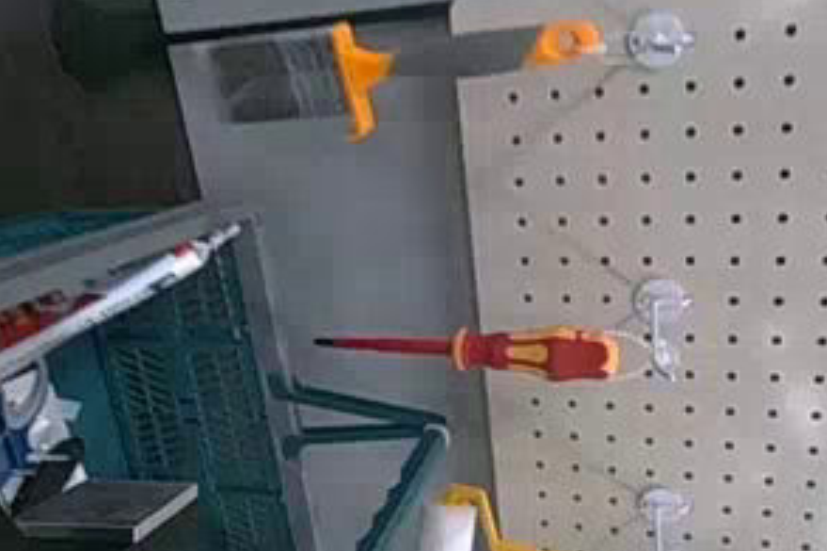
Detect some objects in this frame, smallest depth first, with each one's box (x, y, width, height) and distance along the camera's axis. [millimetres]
- yellow plastic tool: [330, 20, 274, 121]; 342 mm
- orange handled brush: [212, 20, 392, 121]; 344 mm
- orange handled brush: [316, 328, 302, 53]; 361 mm
- white pegboard hook: [627, 11, 70, 60]; 379 mm
- white pegboard hook: [632, 277, 62, 104]; 427 mm

